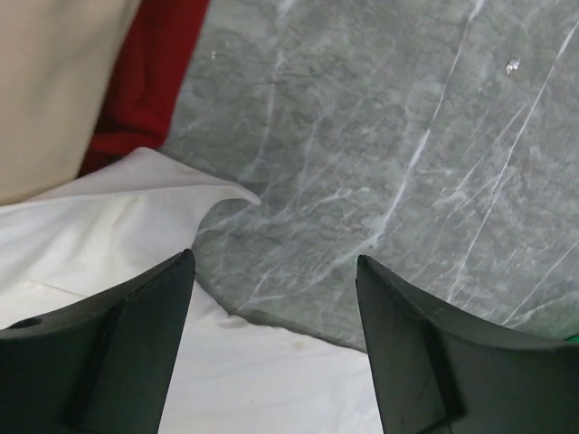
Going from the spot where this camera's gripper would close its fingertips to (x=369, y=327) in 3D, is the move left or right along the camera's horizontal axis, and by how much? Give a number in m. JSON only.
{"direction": "right", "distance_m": 0.035}

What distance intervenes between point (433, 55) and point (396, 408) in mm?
242

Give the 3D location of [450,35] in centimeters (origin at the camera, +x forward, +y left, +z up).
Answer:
(25.1, -11.6, 13.1)

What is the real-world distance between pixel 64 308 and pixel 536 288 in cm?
46.8

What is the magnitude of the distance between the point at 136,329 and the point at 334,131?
19.1 cm

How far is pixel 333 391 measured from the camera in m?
0.341

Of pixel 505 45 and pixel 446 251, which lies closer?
pixel 505 45

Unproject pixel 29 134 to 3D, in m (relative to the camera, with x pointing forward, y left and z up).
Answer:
(0.125, 0.092, 0.030)

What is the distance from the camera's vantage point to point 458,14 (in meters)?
0.246

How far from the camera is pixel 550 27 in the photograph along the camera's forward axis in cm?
27.7

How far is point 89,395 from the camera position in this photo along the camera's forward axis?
7.4 cm

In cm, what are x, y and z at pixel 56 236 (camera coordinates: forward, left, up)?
(18.4, 12.2, -0.9)

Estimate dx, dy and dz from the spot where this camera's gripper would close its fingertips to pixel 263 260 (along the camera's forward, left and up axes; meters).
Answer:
(0.116, 0.012, -0.013)

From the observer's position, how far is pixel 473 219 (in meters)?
0.325

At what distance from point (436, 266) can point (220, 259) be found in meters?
0.203

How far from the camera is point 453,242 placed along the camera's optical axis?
12.89 inches

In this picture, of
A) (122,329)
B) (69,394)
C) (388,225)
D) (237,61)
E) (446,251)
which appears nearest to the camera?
(69,394)

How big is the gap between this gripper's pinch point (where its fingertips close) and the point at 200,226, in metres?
0.105

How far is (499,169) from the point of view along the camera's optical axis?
12.37 inches

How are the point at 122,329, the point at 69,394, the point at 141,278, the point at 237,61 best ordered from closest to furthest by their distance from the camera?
the point at 69,394 < the point at 122,329 < the point at 141,278 < the point at 237,61

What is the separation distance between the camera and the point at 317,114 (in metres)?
0.238

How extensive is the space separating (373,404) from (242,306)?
0.672 feet

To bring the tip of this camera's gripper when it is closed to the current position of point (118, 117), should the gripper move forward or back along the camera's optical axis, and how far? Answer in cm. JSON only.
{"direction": "forward", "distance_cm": 2.8}

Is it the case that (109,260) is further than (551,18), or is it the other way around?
(551,18)

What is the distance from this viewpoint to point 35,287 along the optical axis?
8.48 inches

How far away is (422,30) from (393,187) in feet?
0.370

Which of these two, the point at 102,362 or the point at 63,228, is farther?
the point at 63,228
